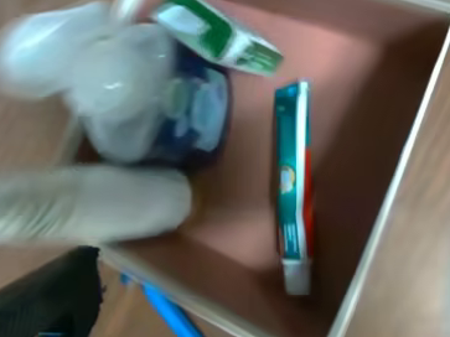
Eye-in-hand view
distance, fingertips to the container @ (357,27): 212 mm
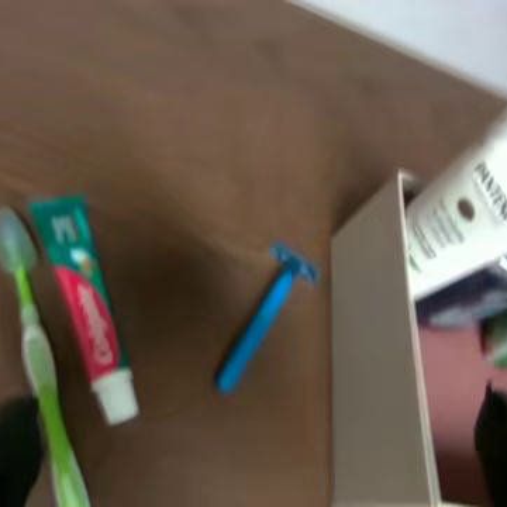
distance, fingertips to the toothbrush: 212 mm
